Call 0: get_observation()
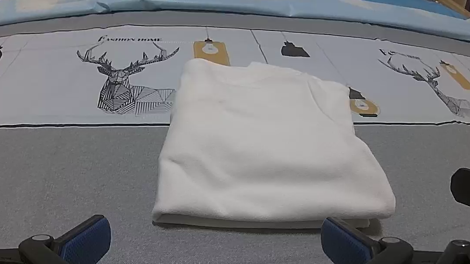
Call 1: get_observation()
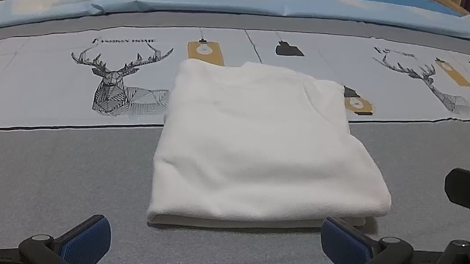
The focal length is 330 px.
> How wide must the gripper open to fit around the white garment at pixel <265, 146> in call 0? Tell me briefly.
About 8.9 inches across.
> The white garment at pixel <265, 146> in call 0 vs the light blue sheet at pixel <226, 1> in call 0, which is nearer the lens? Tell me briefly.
The white garment is closest.
